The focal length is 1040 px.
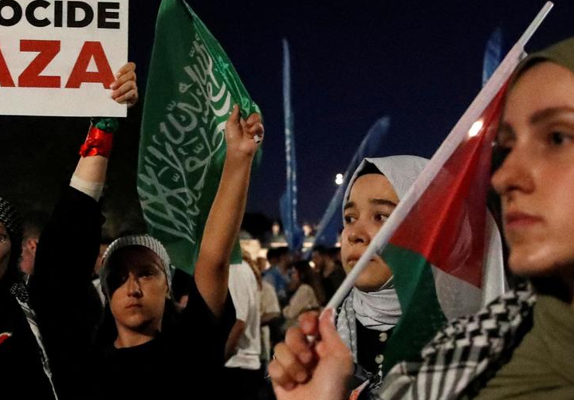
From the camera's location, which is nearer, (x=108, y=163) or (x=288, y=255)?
(x=108, y=163)

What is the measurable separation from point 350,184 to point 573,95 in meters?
1.62

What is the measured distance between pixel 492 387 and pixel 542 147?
1.37 ft

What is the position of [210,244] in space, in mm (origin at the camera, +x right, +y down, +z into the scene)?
(-264, 153, 3591)

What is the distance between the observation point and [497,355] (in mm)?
1841

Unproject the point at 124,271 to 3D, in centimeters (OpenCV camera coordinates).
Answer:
(-63, 28, 401)

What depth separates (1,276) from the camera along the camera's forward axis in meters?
4.08

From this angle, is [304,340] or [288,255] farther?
[288,255]

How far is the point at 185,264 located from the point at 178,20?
3.77ft

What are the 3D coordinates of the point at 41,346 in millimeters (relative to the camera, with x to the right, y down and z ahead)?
(-938, 559, 3897)

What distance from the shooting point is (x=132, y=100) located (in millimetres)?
4026

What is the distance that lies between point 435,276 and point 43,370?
2039mm

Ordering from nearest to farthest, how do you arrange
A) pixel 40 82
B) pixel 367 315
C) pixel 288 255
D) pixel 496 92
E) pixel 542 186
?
pixel 542 186, pixel 496 92, pixel 367 315, pixel 40 82, pixel 288 255

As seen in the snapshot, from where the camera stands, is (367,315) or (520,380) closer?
(520,380)

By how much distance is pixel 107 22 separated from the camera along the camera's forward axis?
407 cm

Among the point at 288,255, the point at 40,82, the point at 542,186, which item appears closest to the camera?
the point at 542,186

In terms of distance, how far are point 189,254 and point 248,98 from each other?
0.69 m

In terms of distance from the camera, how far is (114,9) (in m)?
4.08

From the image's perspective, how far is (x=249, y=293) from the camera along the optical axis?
374 inches

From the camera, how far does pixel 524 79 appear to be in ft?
6.06

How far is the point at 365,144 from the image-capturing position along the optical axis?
6.79m

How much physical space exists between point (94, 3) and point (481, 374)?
2697mm

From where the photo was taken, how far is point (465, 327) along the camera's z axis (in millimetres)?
1928
